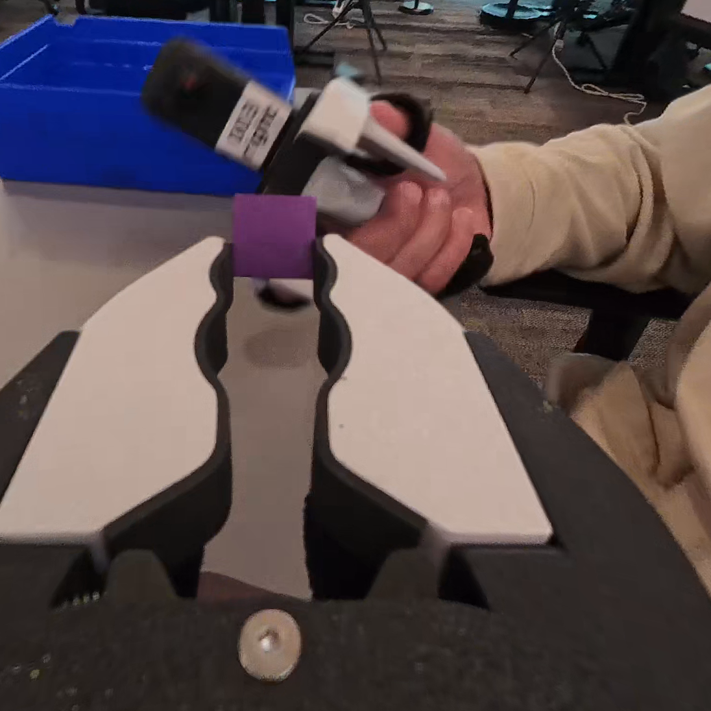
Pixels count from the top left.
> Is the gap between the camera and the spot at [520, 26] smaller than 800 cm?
yes
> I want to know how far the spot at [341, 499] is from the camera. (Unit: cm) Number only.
7.4
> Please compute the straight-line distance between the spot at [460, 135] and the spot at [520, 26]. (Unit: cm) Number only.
177.7
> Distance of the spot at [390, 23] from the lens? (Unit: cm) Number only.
325.5
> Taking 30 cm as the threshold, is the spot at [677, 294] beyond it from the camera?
yes
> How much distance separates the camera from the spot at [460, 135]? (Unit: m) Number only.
2.252
